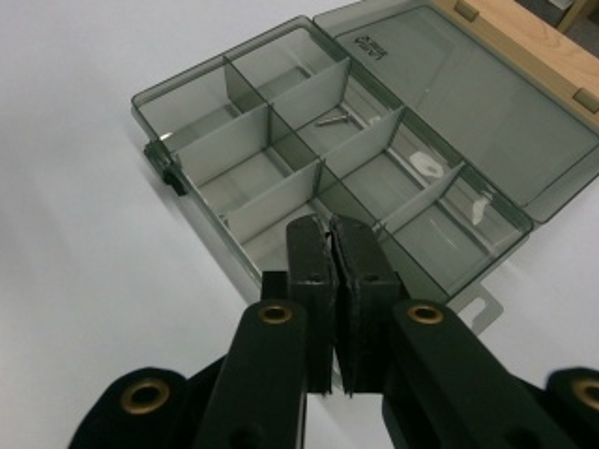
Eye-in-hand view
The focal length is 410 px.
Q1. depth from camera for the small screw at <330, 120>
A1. approximately 28.2 centimetres

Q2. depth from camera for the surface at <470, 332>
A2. approximately 6.7 centimetres

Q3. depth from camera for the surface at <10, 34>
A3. approximately 30.5 centimetres

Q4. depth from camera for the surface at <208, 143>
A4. approximately 22.7 centimetres

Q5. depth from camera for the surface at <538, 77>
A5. approximately 30.6 centimetres

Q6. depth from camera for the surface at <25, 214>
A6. approximately 24.1 centimetres

